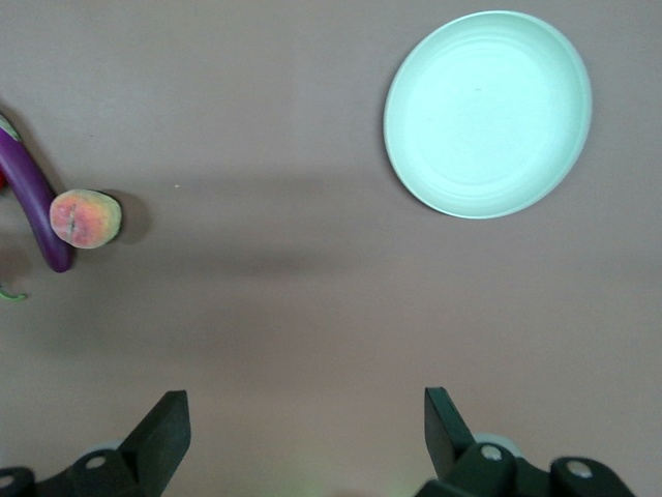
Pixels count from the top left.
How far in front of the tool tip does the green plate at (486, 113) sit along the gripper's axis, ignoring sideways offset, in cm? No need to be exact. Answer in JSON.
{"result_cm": 33}

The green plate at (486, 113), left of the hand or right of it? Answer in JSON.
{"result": "right"}

